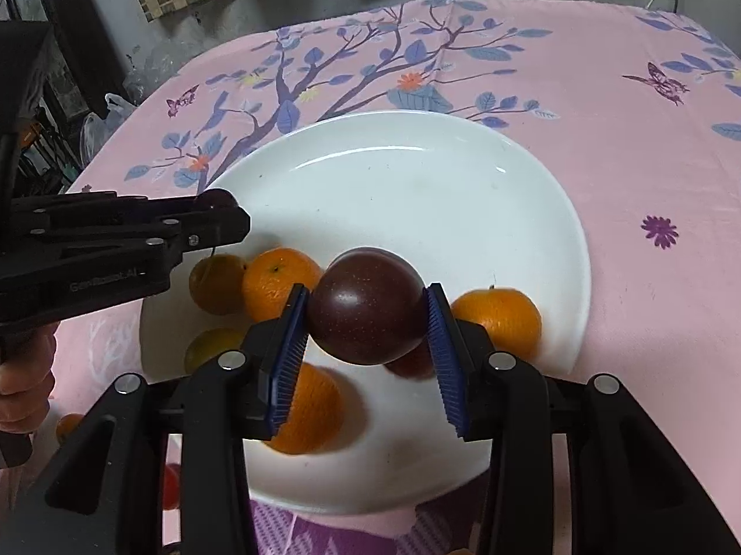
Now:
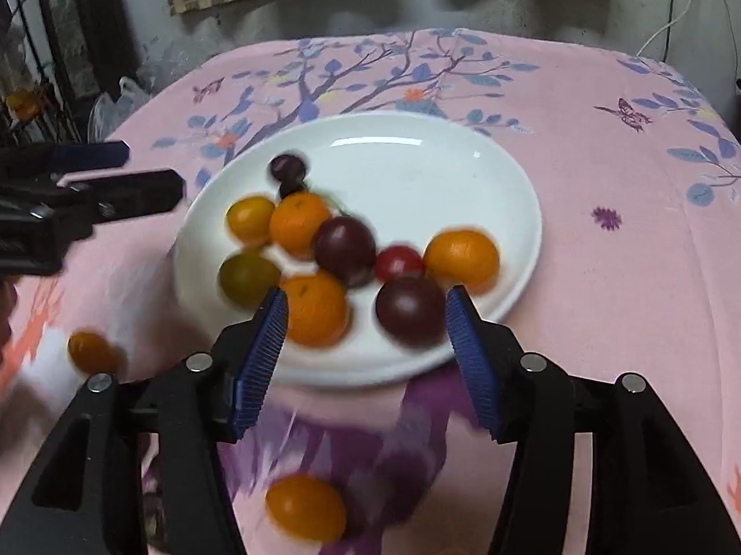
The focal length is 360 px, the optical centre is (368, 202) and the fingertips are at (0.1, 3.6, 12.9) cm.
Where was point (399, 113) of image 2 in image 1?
[394, 112]
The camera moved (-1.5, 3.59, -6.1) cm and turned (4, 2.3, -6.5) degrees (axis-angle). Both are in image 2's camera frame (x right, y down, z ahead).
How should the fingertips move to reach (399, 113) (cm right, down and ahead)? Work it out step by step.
Match in image 1: (394, 112)
Lens distortion: small
With the camera's turn undone = (394, 112) rotated by (-4, -2.3, 6.5) degrees = (388, 141)
Parallax in y = 141 - 113 = 28 px
Pixels from centre = 141 - 202 = -61 px
Depth = (focal length * move down - pixels from centre * move ahead) / parallax = (360 * 3.59 - (-61) * (-6.1)) / 28 = (1292.4 - 372.1) / 28 = 920.3 / 28 = 32.9 cm
Right of the camera: about 2.8 cm
Down from the camera: about -8.3 cm
Offset = (right, down, depth) - fingertips = (2.8, -8.3, 32.9) - (0.1, 3.6, 12.9) = (2.7, -11.9, 20.0) cm
Between the fingers? no
